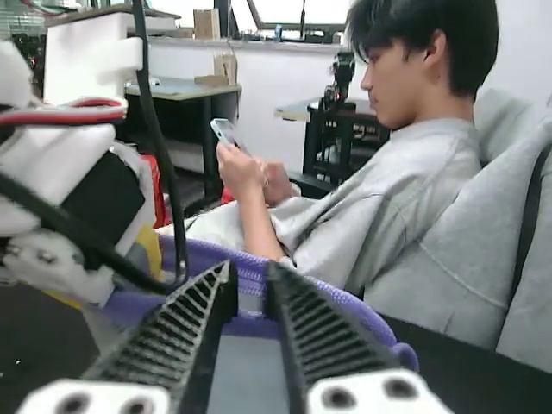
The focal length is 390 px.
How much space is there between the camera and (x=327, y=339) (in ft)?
0.310

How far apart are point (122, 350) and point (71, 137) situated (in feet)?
0.264

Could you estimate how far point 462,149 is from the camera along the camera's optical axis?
0.532m

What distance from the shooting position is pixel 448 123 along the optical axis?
0.571m

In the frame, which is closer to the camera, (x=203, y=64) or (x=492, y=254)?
(x=492, y=254)

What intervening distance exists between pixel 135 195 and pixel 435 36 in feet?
1.800

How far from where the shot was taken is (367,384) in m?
0.078

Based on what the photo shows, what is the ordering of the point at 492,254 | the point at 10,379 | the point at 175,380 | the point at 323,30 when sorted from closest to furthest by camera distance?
the point at 175,380, the point at 10,379, the point at 492,254, the point at 323,30

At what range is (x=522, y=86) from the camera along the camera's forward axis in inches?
63.88

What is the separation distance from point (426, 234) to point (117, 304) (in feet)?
1.422

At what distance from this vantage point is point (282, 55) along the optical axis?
232.3 centimetres

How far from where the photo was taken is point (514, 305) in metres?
0.473

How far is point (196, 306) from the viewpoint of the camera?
0.106 metres

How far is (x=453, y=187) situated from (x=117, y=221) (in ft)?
1.482

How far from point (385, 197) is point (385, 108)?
0.209 metres

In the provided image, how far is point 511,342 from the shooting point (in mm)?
477

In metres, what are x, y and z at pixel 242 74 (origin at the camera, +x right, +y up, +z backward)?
(-0.265, 0.851, -2.497)

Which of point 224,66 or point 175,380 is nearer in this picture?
point 175,380

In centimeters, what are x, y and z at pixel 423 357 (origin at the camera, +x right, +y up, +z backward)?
(13.8, -14.9, -38.8)

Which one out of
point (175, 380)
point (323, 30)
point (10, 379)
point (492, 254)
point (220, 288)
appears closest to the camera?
point (175, 380)

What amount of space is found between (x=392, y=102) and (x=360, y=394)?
621mm

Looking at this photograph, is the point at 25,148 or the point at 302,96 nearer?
the point at 25,148

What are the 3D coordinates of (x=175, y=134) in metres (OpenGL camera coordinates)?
(-0.765, 0.510, -2.742)
